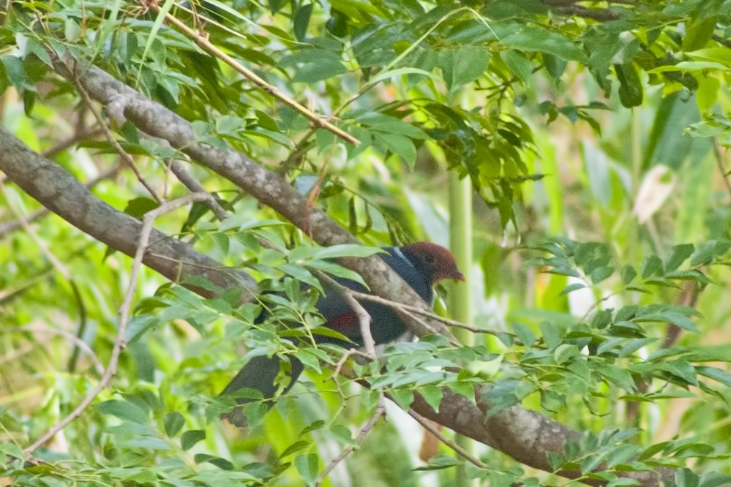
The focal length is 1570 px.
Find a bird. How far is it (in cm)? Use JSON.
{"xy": [346, 320], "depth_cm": 209.2}
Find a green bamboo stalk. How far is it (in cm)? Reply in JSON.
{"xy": [466, 338], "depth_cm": 242.2}
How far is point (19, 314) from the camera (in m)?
2.90
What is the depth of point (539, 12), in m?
1.70
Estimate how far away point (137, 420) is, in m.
1.55
